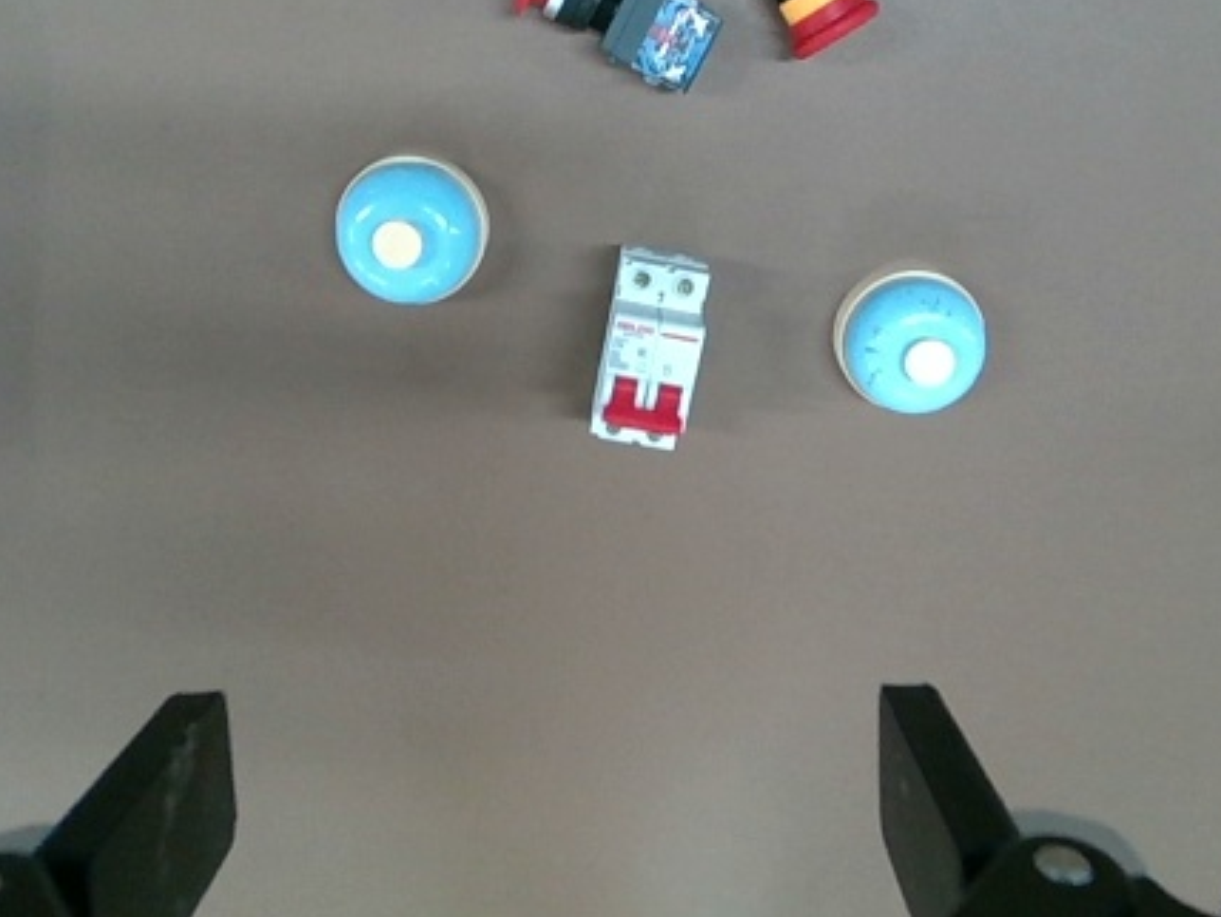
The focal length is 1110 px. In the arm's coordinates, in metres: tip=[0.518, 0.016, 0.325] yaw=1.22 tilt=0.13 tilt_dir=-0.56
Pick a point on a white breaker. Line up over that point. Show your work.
White breaker: at (656, 331)
Spot straight below the gripper: (614, 260)
Offset right in the image ≈ 0.018 m
Offset up in the image ≈ -0.016 m
Image right, in the arm's axes = (cos(yaw), sin(yaw)) = (cos(1.22), sin(1.22)) = (0.344, 0.939)
Image up, in the arm's axes = (-sin(yaw), cos(yaw)) = (-0.939, 0.344)
Move = offset right · image right + offset up · image up = 0.018 · (0.344, 0.939) + (-0.016) · (-0.939, 0.344) = (0.021, 0.011) m
New position = tip + move = (0.518, 0.016) + (0.021, 0.011) = (0.539, 0.027) m
Length of the move = √(0.021² + 0.011²) = 0.024 m
Lined up before moving (within 0.02 m)? 0.024 ≥ 0.02, so no
